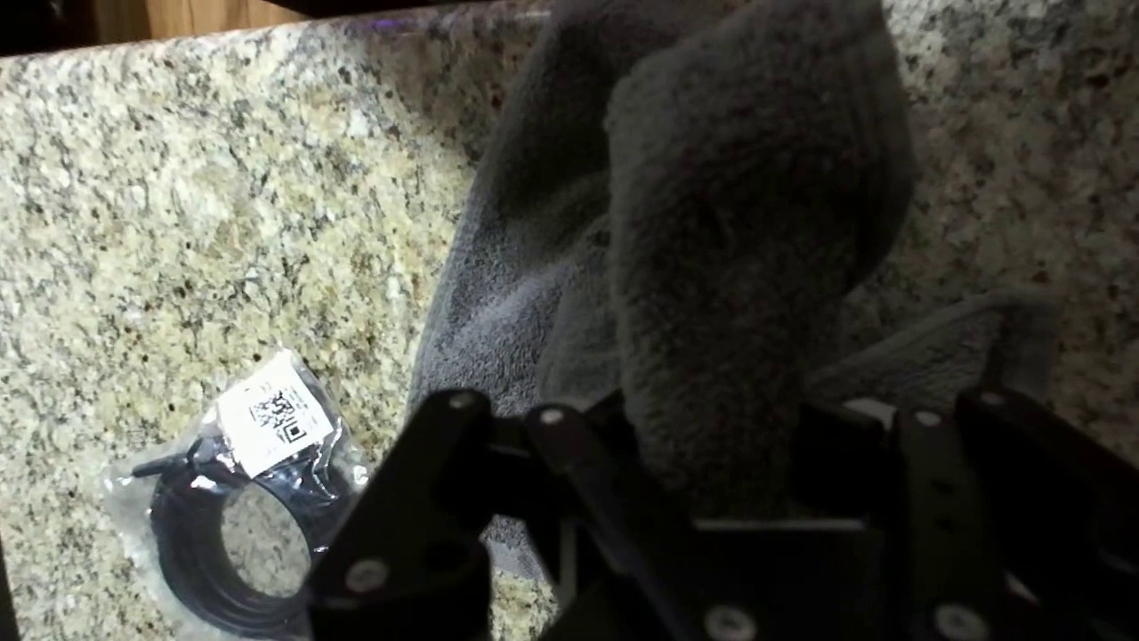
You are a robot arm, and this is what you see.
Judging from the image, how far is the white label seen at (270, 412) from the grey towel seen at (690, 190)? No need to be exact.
approx 315 mm
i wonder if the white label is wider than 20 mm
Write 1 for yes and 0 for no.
1
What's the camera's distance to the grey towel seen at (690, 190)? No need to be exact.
Estimated at 115 mm.
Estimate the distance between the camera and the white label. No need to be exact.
Its depth is about 358 mm.
